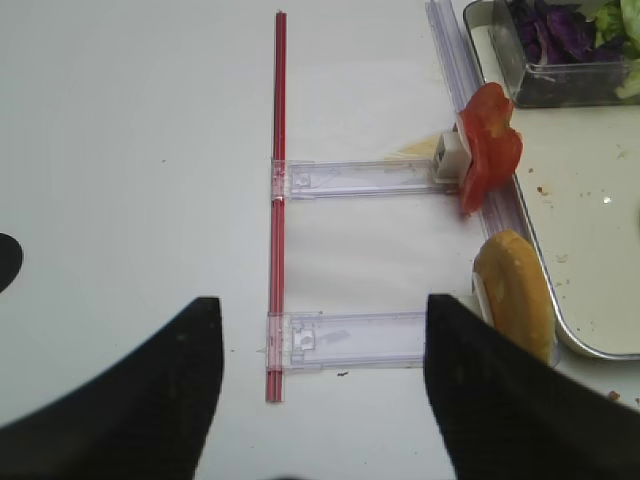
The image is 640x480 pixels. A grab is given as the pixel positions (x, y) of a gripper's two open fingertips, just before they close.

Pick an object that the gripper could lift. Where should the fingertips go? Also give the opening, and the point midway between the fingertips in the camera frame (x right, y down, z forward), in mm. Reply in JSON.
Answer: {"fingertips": [[431, 128], [532, 176]], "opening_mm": 86, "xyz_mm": [125, -51, 385]}

